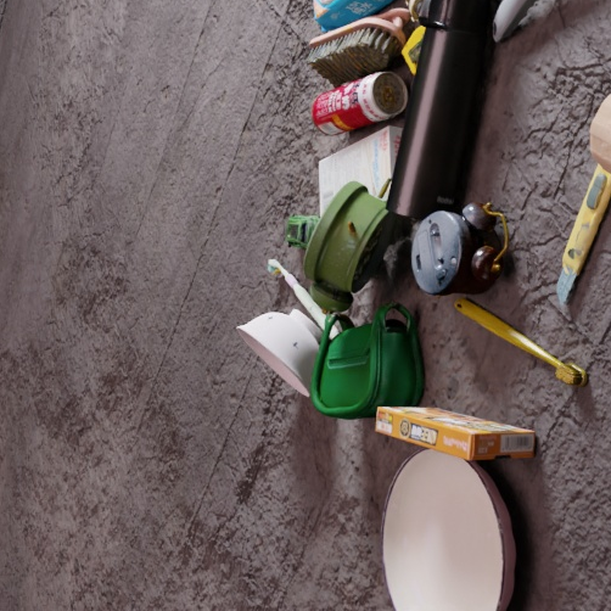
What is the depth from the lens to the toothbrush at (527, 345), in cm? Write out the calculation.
Edges: (454, 302), (585, 383)
Real span across the line of sight ≈ 14.2 cm
Apparent span = √((585 − 454)² + (383 − 302)²) = 154 px
Focal length ≈ 1120 px
Distance = focal length × real span / apparent span = 1120 × 14.2 / 154 = 103.3 cm
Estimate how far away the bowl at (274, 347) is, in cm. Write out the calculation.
Edges: (238, 326), (309, 394)
Real span across the line of sight ≈ 11.6 cm
Apparent span = √((309 − 238)² + (394 − 326)²) = 98 px
Distance = focal length × real span / apparent span = 1120 × 11.6 / 98 = 132.6 cm
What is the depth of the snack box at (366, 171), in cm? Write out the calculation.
Edges: (400, 127), (321, 214)
Real span across the line of sight ≈ 13.5 cm
Apparent span = √((400 − 321)² + (214 − 127)²) = 118 px
Distance = focal length × real span / apparent span = 1120 × 13.5 / 118 = 128.1 cm
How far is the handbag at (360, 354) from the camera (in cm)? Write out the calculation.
Edges: (374, 313), (374, 415)
Real span across the line of sight ≈ 10.9 cm
Apparent span = 415 − 313 = 102 px
Distance = focal length × real span / apparent span = 1120 × 10.9 / 102 = 119.7 cm
